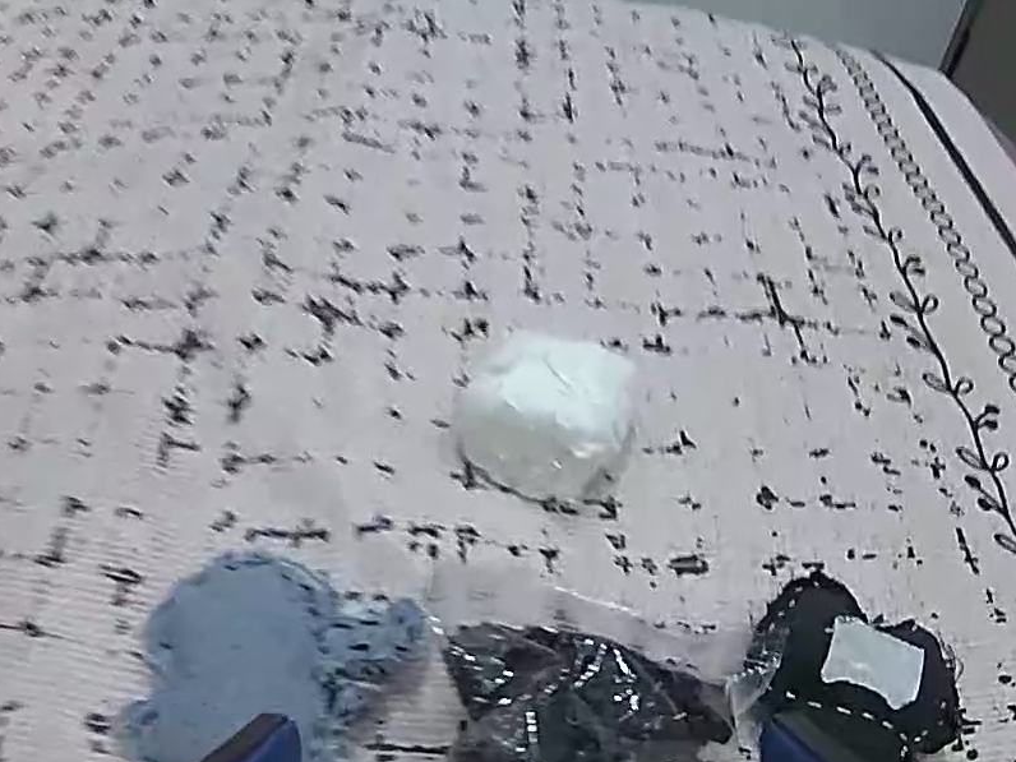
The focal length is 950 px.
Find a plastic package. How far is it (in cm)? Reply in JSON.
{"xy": [544, 409], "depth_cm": 23.9}
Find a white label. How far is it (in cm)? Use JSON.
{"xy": [863, 656], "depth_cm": 21.2}
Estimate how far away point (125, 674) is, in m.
0.201
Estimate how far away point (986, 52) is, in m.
1.225
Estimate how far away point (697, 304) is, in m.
0.312
